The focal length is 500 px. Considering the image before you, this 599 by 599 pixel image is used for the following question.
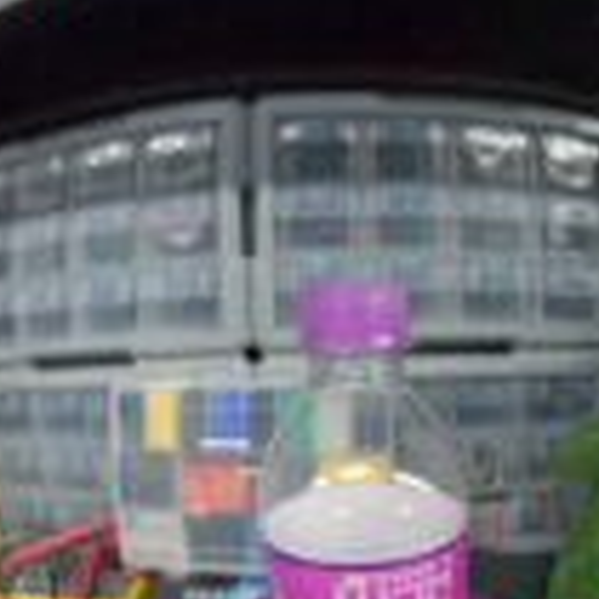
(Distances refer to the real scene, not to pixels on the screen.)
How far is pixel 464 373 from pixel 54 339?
32.1 centimetres

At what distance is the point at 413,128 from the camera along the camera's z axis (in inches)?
13.08

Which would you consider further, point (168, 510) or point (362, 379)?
point (168, 510)

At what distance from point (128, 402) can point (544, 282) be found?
1.017 ft

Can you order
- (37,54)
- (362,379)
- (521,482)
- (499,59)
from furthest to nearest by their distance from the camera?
(499,59) → (521,482) → (37,54) → (362,379)

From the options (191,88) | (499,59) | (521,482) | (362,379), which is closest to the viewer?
(362,379)

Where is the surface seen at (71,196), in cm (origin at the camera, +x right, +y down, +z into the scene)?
(-17.8, -8.6, 35.4)

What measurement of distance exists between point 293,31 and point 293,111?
8.2cm

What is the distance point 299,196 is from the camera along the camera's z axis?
34.1 centimetres

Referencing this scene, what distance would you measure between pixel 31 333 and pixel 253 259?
197mm

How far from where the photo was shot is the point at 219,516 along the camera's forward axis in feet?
1.004

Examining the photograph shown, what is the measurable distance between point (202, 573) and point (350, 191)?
0.936 feet

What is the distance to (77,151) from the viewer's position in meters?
0.349

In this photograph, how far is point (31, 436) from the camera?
1.251 ft

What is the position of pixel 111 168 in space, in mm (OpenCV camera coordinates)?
(-142, -103, 349)

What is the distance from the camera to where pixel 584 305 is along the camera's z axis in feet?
1.104

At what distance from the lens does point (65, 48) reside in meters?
0.311

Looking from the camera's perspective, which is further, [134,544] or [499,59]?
[499,59]

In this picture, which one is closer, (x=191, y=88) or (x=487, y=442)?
(x=487, y=442)

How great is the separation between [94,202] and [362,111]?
0.205 meters

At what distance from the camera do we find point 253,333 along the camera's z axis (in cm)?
35.0

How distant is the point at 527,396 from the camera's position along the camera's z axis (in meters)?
0.348

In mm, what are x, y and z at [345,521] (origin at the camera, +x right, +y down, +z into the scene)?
(9, 44, 93)
